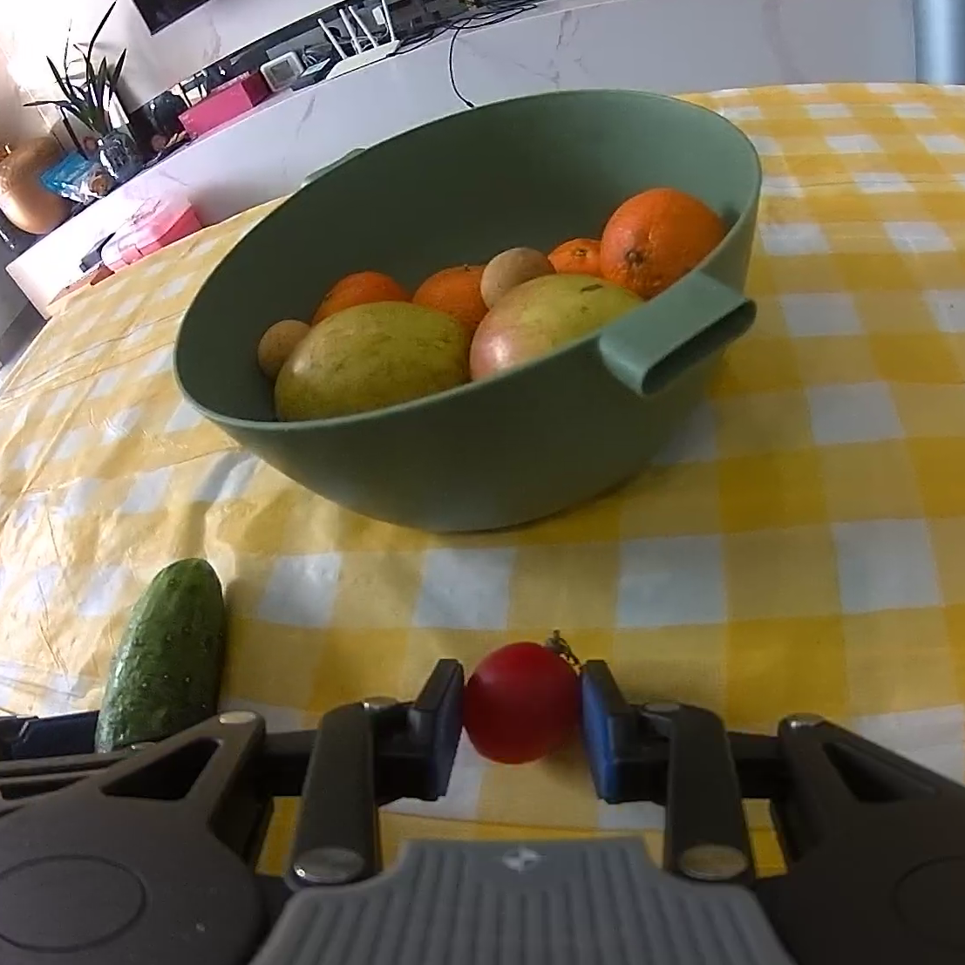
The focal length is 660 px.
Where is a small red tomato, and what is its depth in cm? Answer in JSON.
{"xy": [520, 702], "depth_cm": 12.6}
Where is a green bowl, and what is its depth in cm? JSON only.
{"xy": [464, 458], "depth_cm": 15.0}
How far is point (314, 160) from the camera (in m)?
1.544
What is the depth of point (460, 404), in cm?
13.2
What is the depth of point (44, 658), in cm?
24.4
